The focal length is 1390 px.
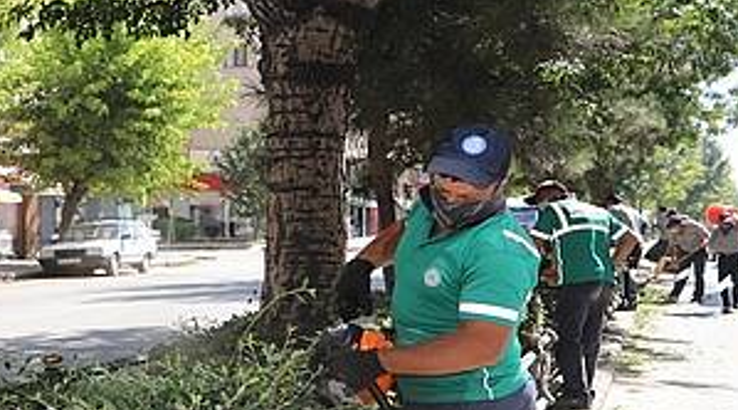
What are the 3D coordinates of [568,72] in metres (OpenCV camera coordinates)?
(2.18, -1.45, 15.52)

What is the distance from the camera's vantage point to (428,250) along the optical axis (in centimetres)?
426

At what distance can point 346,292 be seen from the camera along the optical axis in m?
4.87

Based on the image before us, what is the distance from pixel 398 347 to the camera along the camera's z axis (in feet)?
13.8

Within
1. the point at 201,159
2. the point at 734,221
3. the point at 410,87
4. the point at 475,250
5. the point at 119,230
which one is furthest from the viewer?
the point at 201,159

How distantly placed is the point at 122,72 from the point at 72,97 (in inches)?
58.0

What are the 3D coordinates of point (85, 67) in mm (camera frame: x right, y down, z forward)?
(-7473, -3619, 36066)

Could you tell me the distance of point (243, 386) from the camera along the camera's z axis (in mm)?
4115

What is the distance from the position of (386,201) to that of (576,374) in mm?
9795

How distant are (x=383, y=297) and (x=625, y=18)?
8.34m

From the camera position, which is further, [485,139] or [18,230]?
[18,230]

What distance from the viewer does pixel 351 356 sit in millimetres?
4034

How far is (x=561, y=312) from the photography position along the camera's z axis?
10.3 m

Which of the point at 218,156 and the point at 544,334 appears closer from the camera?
the point at 544,334

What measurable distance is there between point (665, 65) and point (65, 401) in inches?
584

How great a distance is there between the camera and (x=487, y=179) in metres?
4.18

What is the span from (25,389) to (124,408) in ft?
3.25

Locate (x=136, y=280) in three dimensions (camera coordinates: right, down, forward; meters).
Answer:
(-5.72, 1.86, 33.84)

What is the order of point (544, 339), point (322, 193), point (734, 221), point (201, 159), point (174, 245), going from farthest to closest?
point (201, 159) > point (174, 245) > point (734, 221) > point (544, 339) > point (322, 193)

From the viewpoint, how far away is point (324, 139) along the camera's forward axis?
750cm

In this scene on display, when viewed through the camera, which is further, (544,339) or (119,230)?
(119,230)

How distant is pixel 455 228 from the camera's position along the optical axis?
13.8 ft

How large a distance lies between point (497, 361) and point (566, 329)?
6.42 m
